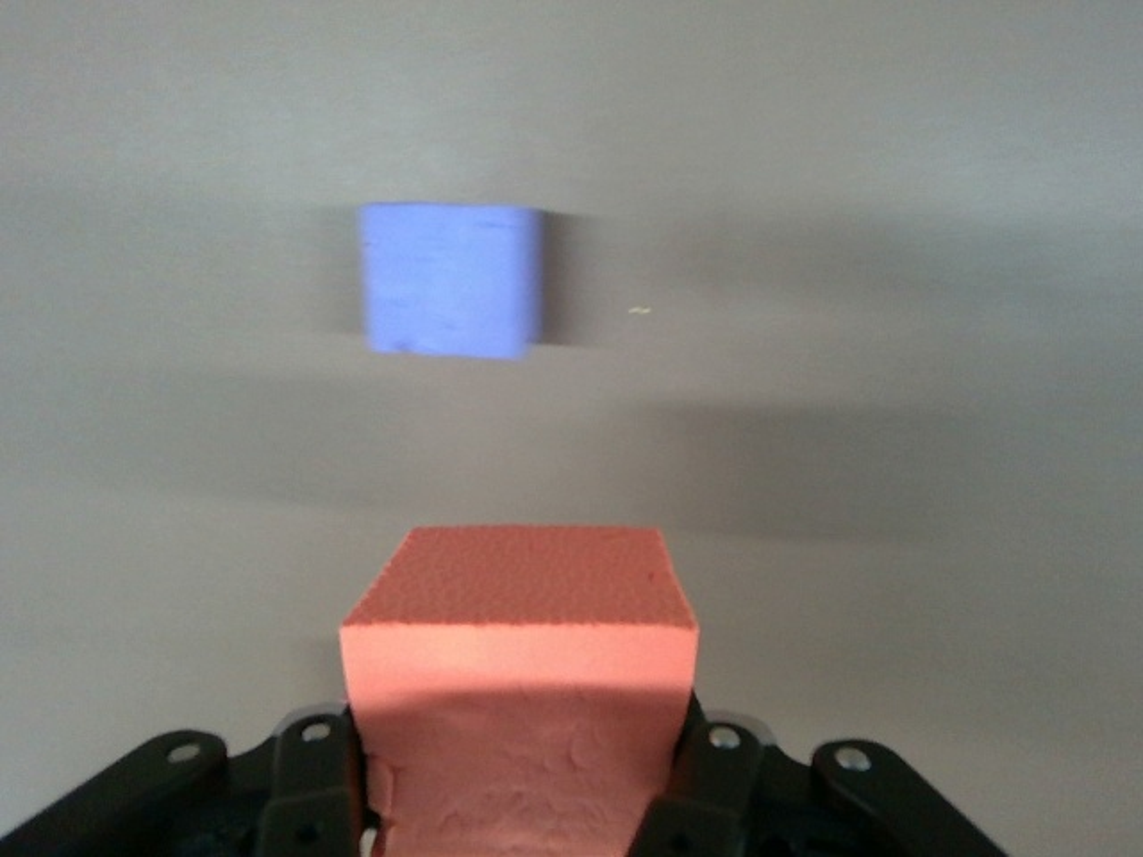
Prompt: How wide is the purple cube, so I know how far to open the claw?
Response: It's about 5.8cm across.

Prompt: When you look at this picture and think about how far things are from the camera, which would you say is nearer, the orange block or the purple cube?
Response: The orange block.

